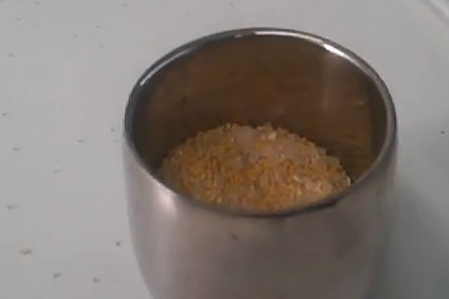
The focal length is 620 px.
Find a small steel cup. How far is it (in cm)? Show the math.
Position in the image: (255, 284)
Edges: (128, 193), (389, 193)
Size in the image = 389 - 128 = 261 px
True size ~ 6.7 cm
Depth = focal length * true size / size in the image = 620 * 6.7 / 261 = 15.9 cm
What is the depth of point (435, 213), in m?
0.227
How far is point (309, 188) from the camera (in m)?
0.191
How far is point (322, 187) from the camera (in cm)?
19.1
